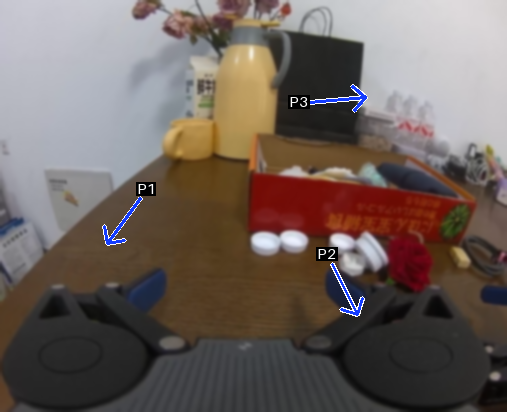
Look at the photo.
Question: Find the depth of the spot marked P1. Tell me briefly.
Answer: Depth: 9.5 in.

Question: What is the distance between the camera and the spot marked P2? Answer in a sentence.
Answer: The depth is 2.9 in.

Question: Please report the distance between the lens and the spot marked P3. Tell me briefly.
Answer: 26.7 in, roughly.

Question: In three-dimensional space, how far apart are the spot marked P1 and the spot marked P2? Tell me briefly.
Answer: 10.1 in or so.

